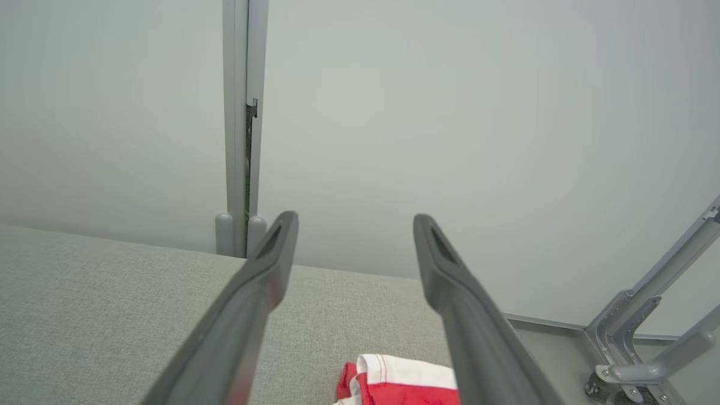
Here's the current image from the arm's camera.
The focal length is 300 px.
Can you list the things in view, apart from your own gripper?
Red and white fabric, grey surface, pale panels, grey metal frames, wheeled base
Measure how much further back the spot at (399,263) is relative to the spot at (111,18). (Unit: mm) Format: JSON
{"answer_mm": 294}
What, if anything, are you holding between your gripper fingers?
Nothing is held between the gripper fingers, which are open.
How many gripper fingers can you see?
There are two gripper fingers.
